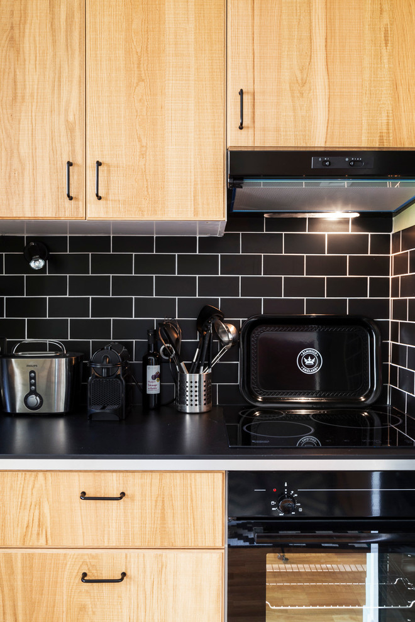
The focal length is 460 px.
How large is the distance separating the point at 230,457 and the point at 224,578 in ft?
1.07

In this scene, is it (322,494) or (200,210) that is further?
(200,210)

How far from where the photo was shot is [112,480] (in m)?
1.26

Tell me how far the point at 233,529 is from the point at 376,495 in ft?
1.31

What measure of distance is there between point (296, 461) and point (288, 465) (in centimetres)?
2

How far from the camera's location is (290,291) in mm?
1898

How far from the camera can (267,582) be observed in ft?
4.14

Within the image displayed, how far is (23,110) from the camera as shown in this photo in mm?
1515

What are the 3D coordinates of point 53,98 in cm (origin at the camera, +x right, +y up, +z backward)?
(-50, 69, -151)

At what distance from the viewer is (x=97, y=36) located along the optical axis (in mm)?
1498

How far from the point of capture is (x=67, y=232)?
1825 mm

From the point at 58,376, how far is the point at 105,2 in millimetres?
1255

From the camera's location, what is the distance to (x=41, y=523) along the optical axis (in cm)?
126

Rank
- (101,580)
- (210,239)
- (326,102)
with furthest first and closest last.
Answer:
(210,239), (326,102), (101,580)

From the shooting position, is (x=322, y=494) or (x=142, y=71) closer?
(x=322, y=494)

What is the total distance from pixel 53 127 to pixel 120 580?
1376 mm

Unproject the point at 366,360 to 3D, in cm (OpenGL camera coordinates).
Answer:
(65, -20, -190)

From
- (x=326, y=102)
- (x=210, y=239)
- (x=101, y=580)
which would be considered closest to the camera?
(x=101, y=580)

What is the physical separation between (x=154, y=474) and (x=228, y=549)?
0.28 m

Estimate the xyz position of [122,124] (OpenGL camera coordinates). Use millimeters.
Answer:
(-274, 606, -1503)

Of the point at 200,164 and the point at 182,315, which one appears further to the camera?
the point at 182,315

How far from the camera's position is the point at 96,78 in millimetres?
1502

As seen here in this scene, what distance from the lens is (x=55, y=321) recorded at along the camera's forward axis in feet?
6.22
